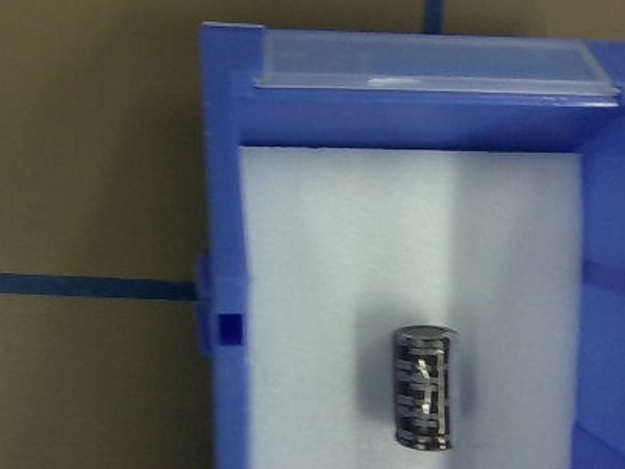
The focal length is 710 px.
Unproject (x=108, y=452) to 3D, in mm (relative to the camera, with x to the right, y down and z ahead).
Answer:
(-103, 111, 358)

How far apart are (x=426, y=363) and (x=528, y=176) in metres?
0.106

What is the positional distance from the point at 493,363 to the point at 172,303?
0.533 ft

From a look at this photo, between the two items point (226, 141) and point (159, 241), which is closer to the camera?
point (226, 141)

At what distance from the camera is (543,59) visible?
32.1 centimetres

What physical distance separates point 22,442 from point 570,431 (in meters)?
0.276

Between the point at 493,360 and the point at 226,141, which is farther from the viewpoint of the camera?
the point at 493,360

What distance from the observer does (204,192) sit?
1.154 ft

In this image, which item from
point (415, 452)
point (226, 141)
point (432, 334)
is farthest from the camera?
point (415, 452)

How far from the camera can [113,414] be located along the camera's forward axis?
0.356 m

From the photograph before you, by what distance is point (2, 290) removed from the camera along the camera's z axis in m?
0.340

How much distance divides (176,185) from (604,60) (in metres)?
0.206

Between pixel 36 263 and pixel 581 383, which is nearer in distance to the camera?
pixel 36 263

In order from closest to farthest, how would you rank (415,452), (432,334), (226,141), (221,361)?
(221,361) < (226,141) < (432,334) < (415,452)

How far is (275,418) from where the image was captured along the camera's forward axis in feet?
1.124

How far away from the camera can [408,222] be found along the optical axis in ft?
1.139

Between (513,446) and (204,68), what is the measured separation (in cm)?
24.0

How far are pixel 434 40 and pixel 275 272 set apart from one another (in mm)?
127

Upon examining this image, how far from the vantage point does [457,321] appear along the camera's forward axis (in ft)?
1.165

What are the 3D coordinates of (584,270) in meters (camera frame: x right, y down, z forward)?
(0.134, 0.018, 0.361)

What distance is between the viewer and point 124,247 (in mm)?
348

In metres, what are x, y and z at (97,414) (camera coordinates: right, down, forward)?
(-0.108, 0.090, 0.355)

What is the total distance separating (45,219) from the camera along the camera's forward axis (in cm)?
34.0
